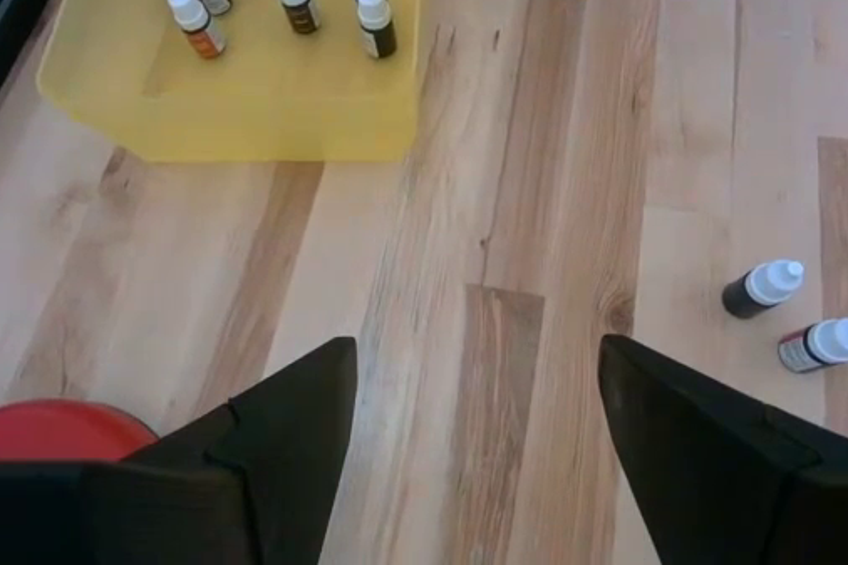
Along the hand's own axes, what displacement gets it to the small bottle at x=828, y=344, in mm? 152 millimeters right, 49 millimeters down, 101 millimeters forward
